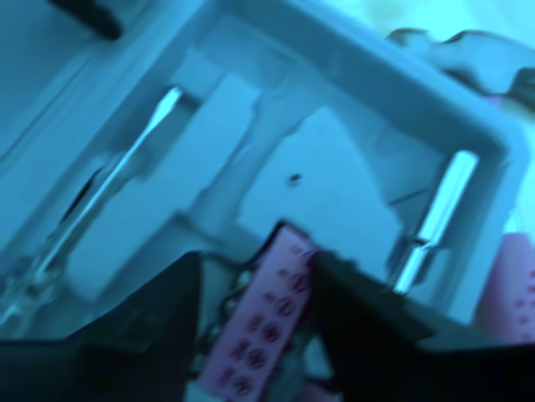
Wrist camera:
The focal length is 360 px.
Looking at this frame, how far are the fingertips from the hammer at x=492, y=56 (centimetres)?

about 12.2 cm

